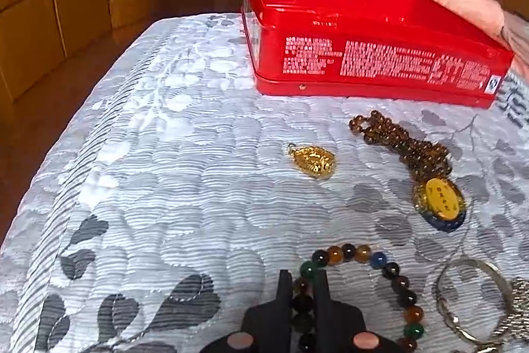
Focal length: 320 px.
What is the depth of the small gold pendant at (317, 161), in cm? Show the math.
Actual size ~ 2.4 cm
Edges: (293, 159), (334, 164)
Size in pixels = sqrt((334 - 293)**2 + (164 - 159)**2) = 41 px
Depth = focal length * actual size / size in pixels = 320 * 2.4 / 41 = 18.7 cm
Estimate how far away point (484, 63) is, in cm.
23.3
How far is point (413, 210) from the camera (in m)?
0.174
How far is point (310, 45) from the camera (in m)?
0.200
